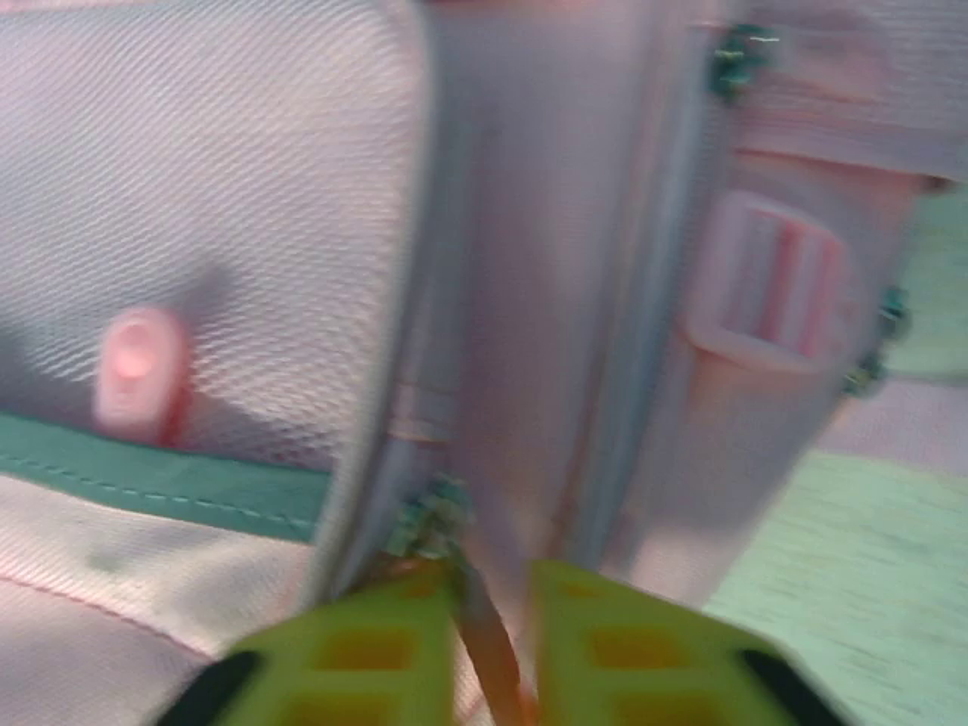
Determine the lateral and vertical displacement of the end effector required to align it with the small pink block @ (142,369) in the tool frame.
a) right 7.0 cm; up 2.0 cm
b) left 7.0 cm; up 2.0 cm
=> b) left 7.0 cm; up 2.0 cm
What is the projected distance from the fingertips to the small pink block @ (142,369) along the approach direction?
a) 3.7 cm
b) 7.7 cm
=> a) 3.7 cm
